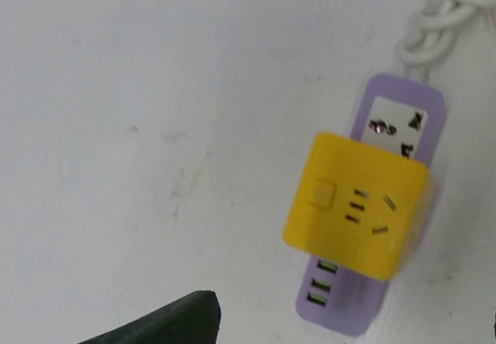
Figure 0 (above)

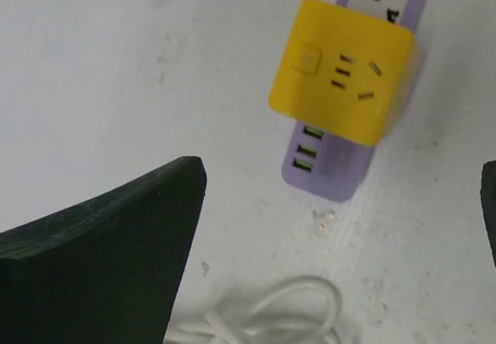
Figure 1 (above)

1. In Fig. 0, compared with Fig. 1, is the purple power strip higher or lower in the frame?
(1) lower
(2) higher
(1)
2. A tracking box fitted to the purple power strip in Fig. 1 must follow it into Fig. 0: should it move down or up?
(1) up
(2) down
(2)
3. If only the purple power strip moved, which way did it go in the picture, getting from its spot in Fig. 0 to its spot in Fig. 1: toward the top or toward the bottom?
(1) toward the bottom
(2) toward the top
(2)
